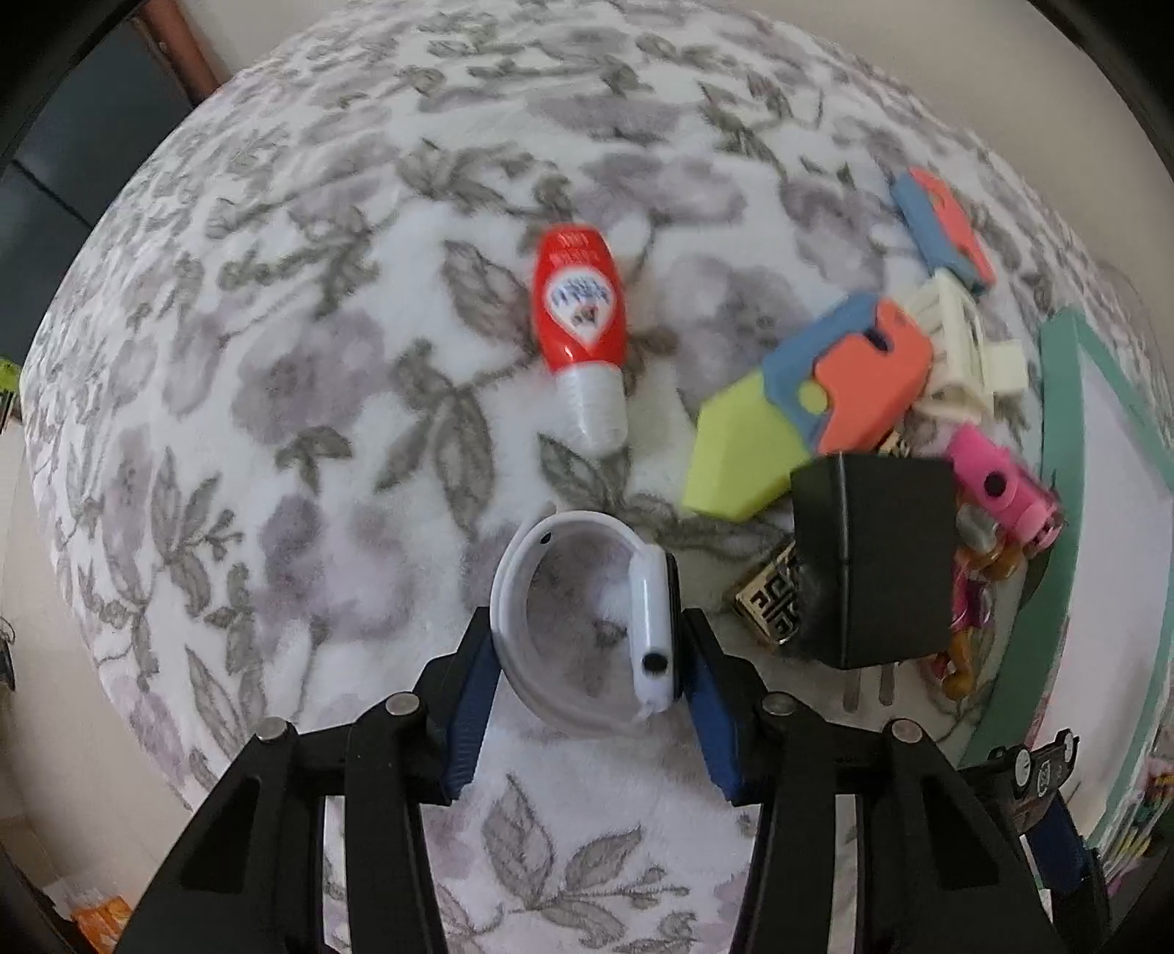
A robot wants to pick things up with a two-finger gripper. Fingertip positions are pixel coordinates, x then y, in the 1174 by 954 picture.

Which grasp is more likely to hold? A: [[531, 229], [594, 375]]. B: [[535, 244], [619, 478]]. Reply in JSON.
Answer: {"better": "B", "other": "finger_hits_object"}

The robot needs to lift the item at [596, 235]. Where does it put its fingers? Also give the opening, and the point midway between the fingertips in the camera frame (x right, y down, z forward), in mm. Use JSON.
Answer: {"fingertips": [[506, 352], [661, 332]], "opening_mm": 49, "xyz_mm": [0, -51, 134]}

